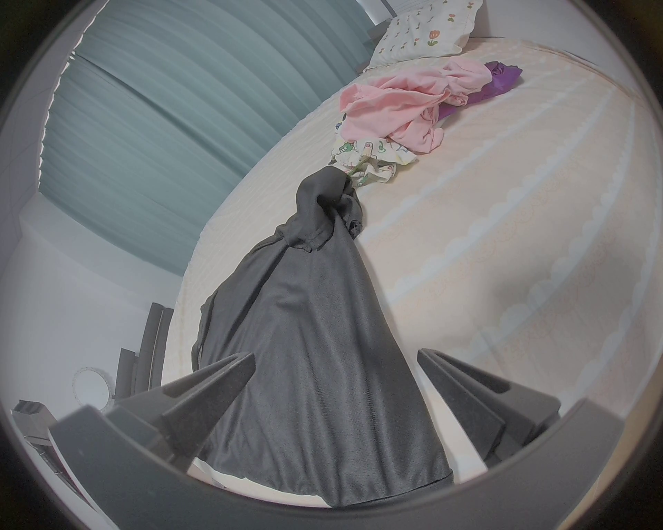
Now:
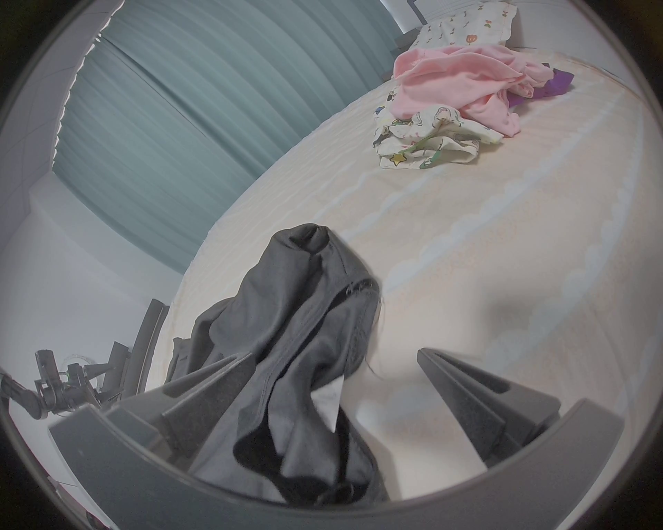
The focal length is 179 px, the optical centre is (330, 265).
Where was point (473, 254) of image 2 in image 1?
[370, 249]
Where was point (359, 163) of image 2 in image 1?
hidden
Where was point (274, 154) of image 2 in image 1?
[257, 153]
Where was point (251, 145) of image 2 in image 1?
[234, 146]
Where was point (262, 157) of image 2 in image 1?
[246, 157]
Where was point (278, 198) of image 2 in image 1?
[263, 205]
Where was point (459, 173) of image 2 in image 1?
[378, 191]
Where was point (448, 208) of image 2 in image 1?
[364, 219]
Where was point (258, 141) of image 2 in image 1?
[241, 142]
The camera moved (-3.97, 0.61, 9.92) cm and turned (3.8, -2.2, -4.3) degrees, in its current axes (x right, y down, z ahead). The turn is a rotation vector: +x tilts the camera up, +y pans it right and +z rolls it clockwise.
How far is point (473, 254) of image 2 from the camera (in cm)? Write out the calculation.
Match in image 1: (370, 249)
Lens distortion: too large to triangulate
Estimated depth ~ 9.7 cm
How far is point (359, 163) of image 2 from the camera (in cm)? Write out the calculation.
Match in image 1: hidden, so can't triangulate
Estimated depth ~ 26.1 cm
